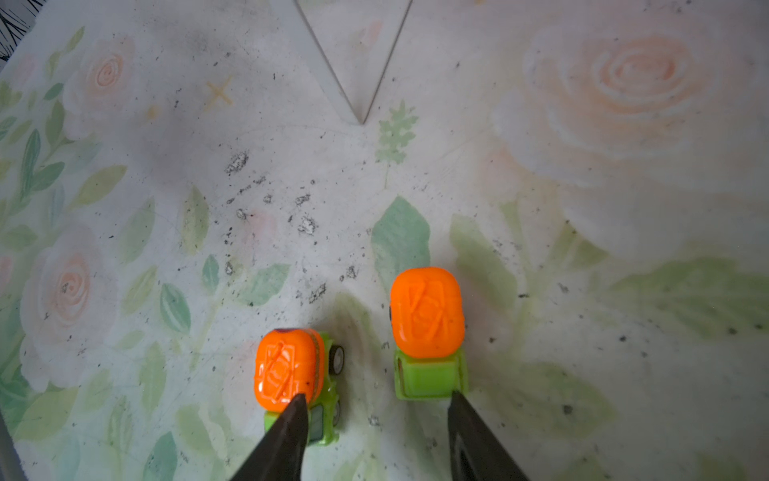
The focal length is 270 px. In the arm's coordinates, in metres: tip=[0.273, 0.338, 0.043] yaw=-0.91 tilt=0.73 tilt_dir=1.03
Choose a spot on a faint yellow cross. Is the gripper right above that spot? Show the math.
Faint yellow cross: at (217, 91)
Going straight down, the gripper lands at: (396, 385)
Gap right in the picture ≈ -0.129 m
Gap up in the picture ≈ 0.178 m
Picture right, in the arm's axes = (cos(yaw), sin(yaw)) = (cos(-0.91), sin(-0.91)) = (0.614, -0.790)
Picture up, in the arm's axes = (-sin(yaw), cos(yaw)) = (0.790, 0.614)
Move = gap right × picture right + gap up × picture up = -0.129 × (0.614, -0.790) + 0.178 × (0.790, 0.614) = (0.061, 0.211) m
New position = tip + move = (0.273, 0.338) + (0.061, 0.211) = (0.334, 0.549) m
Length of the move = √(0.061² + 0.211²) = 0.220 m
Lined up (within 0.02 m)? 0.220 ≥ 0.02, so no
